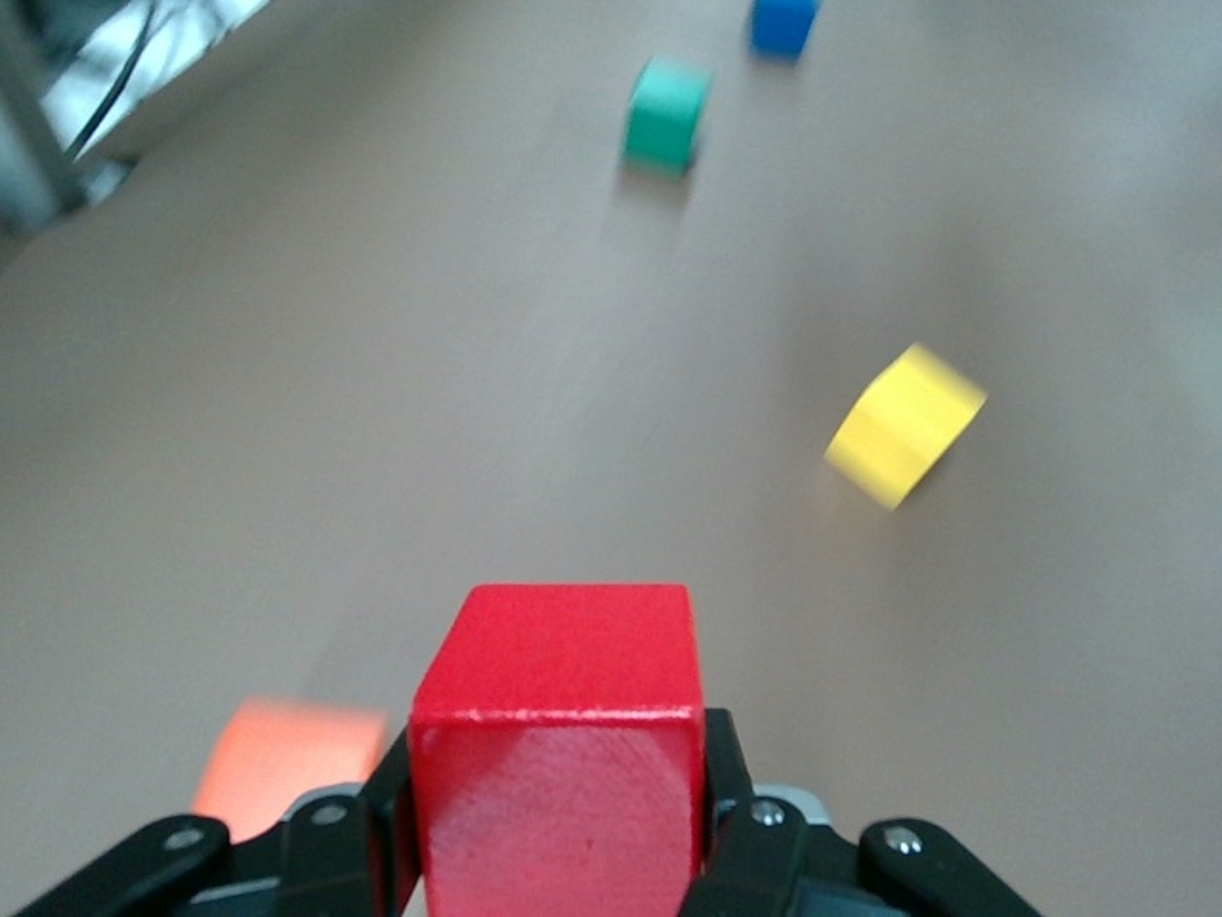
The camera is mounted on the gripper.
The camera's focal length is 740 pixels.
Where the blue block at pixel column 787, row 39 currently is, that's where the cube at pixel column 673, row 90 should go; what's the move in the camera's left/right, up/down and forward/back directions?
Answer:
right by 4.5 inches, up by 4.9 inches, forward by 5.9 inches
Do you think the cube at pixel column 673, row 90 is narrow enough for the gripper fingers if they open to 1 inch? Reply YES or NO.
Answer:
NO
